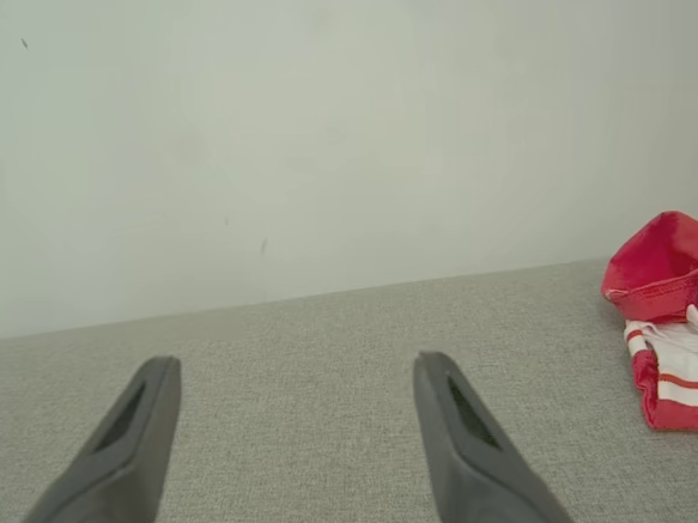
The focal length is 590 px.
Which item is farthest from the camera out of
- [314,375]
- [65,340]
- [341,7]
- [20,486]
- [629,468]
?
[341,7]

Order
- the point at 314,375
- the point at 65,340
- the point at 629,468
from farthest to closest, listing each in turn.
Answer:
the point at 65,340 → the point at 314,375 → the point at 629,468

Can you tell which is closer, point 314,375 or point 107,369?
point 314,375

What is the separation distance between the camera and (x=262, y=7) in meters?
0.578

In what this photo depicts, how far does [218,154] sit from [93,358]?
27.3 cm

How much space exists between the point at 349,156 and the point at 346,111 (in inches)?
1.65

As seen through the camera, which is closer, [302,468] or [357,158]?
[302,468]

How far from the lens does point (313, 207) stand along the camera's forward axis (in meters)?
0.634

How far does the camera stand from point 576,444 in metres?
0.268

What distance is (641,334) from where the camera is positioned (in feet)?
1.035

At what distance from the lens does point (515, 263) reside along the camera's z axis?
2.110ft

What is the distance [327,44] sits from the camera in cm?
58.6

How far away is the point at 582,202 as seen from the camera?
24.45 inches

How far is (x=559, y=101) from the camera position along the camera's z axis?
592 mm

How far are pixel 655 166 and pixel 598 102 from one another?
0.291 feet

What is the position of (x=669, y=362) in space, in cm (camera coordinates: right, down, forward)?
(15.5, 4.9, 28.2)

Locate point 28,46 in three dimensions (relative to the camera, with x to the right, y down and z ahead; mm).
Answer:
(-318, -213, 596)

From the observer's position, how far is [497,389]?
314 mm

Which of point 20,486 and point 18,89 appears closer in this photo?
point 20,486

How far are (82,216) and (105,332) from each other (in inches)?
8.67

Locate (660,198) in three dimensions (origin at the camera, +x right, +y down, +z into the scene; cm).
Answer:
(31.3, -6.2, 61.5)

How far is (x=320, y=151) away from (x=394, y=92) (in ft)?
0.297

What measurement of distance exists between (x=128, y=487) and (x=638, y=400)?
0.282 metres
